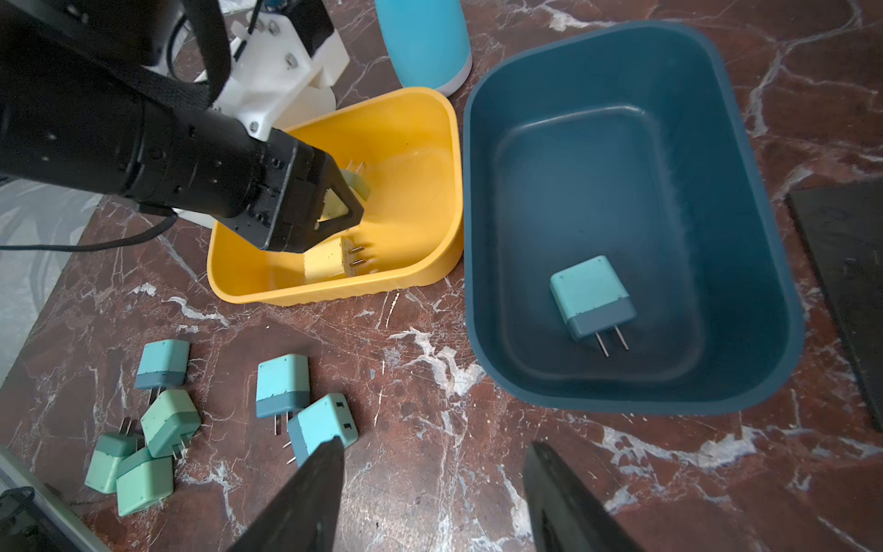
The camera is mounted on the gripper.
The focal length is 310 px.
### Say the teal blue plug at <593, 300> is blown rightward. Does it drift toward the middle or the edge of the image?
The edge.

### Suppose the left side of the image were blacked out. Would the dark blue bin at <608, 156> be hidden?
No.

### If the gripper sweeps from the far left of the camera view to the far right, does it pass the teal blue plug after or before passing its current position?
After.

